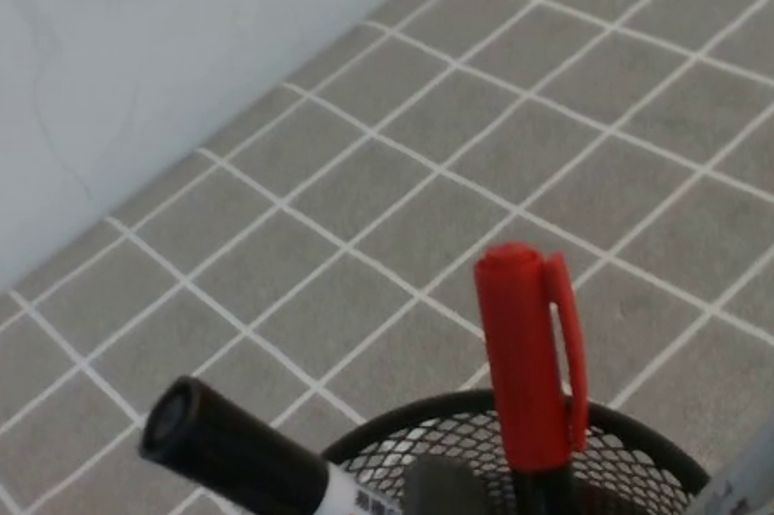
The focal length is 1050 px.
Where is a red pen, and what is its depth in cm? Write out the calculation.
Pixel: (522, 284)
Edge pixels: (508, 461), (584, 448)
Size in pixels = sqrt((584 - 508)^2 + (461 - 448)^2) = 77 px
True size: about 1.3 cm
Depth = focal length * true size / size in pixels = 1050 * 1.3 / 77 = 17.7 cm
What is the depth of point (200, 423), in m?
0.165
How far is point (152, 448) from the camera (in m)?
0.171
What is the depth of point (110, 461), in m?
0.344
